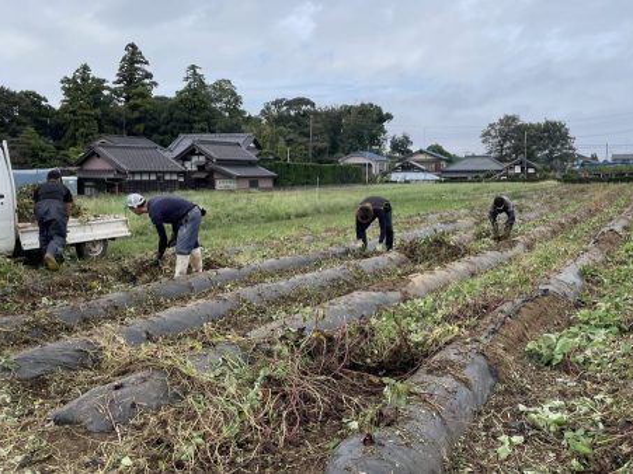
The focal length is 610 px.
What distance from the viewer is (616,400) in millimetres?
4067

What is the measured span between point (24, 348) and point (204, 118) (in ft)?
167

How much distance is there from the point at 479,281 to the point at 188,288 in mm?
3751

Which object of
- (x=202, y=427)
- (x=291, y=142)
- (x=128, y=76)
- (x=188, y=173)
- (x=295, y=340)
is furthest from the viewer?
(x=291, y=142)

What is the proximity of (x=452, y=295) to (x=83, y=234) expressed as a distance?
6804mm

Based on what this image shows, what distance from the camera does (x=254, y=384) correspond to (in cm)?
408

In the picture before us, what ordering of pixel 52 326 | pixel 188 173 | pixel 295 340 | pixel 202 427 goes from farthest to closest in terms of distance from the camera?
pixel 188 173
pixel 52 326
pixel 295 340
pixel 202 427

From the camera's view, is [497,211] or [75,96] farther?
[75,96]

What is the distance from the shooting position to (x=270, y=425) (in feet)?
12.4

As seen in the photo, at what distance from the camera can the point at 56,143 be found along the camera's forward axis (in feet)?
147

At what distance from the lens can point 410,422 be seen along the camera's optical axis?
350 centimetres

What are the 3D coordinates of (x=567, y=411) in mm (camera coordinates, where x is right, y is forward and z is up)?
(1693, 4096, -1177)

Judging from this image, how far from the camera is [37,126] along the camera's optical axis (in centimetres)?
4867

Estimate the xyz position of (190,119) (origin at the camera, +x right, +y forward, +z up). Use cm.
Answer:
(-1117, 5388, 1037)

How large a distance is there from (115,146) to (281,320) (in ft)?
112

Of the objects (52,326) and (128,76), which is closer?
(52,326)

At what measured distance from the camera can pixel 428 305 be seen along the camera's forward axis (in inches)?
253

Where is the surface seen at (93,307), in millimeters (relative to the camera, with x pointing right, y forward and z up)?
(-2465, 6735, -783)

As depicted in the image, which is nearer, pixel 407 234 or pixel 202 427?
pixel 202 427

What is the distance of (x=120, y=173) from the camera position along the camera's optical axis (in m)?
36.1

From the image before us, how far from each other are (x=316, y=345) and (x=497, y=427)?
56.4 inches

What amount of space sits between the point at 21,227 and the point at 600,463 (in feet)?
29.4

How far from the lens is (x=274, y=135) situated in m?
62.9
